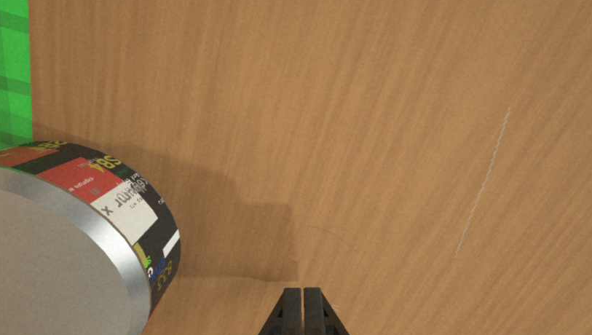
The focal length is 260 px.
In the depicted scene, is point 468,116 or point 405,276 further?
point 405,276

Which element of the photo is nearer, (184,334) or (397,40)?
(397,40)

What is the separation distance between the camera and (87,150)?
9.5 centimetres

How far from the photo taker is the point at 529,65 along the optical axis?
0.305 ft

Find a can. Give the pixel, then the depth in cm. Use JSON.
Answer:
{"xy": [73, 246], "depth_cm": 7.7}

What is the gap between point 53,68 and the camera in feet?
0.304

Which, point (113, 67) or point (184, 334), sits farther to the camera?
point (184, 334)

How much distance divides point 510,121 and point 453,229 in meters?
0.049

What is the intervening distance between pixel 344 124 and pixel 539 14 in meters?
0.072

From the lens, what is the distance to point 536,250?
0.120m

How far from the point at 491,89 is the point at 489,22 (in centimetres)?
2.2

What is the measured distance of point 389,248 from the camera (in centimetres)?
12.0

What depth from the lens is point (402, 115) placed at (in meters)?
0.099

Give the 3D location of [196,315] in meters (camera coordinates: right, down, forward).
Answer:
(-0.051, 0.076, 0.133)

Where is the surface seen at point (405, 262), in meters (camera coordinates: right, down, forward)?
(0.051, 0.045, 0.122)

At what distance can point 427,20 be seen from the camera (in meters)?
0.088

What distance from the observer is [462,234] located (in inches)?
4.61

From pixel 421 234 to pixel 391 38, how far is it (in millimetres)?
82
